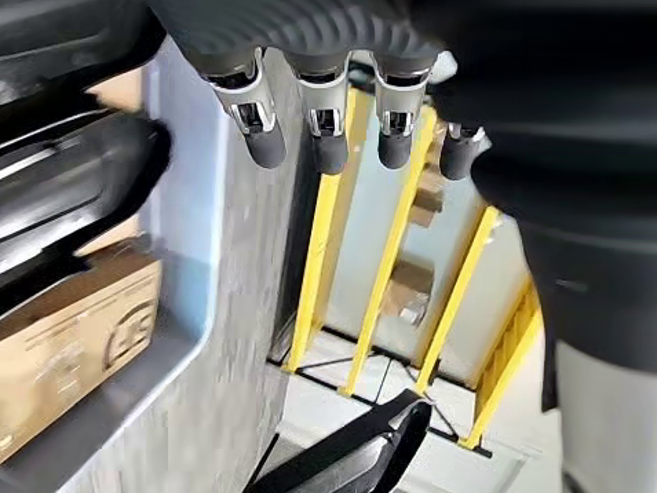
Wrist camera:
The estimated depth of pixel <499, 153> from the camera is 63 mm.
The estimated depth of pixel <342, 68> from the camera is 146 mm.
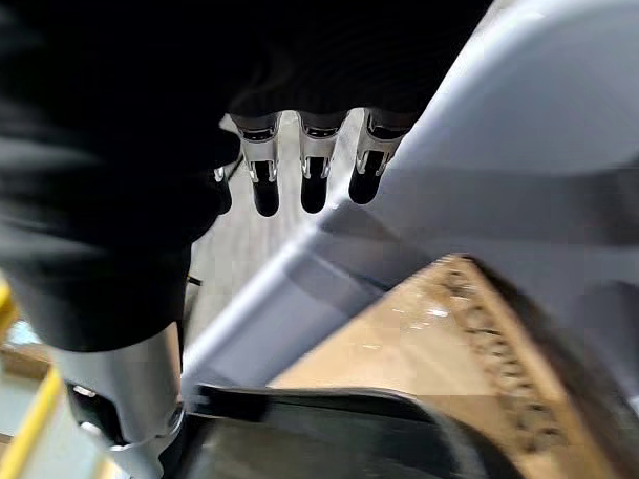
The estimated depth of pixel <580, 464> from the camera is 100 mm.
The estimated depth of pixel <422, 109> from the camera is 96 mm.
